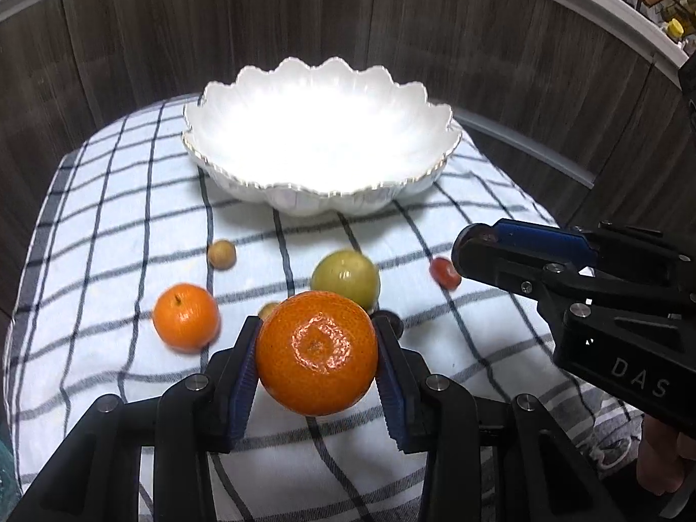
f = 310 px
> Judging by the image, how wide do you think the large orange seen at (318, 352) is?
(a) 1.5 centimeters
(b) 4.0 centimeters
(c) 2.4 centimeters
b
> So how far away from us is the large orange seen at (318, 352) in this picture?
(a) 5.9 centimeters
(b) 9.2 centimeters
b
